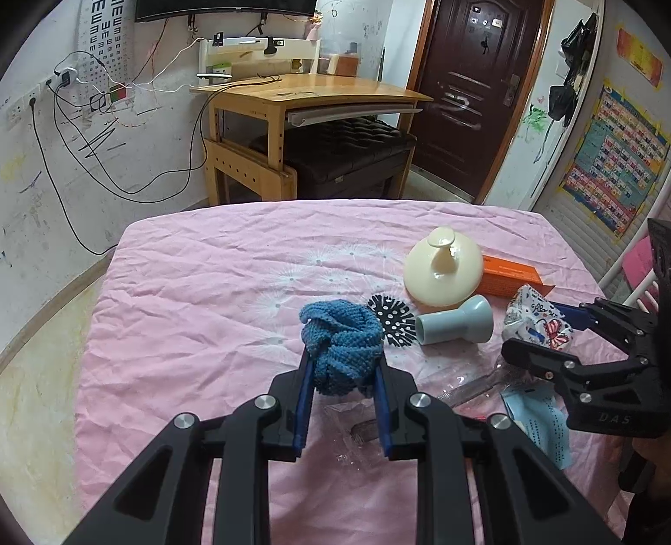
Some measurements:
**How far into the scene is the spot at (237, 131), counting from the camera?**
1.16m

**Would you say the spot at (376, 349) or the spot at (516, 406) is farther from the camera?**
The spot at (516, 406)

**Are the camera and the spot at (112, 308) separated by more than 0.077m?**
Yep

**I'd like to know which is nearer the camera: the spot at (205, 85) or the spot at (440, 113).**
The spot at (205, 85)

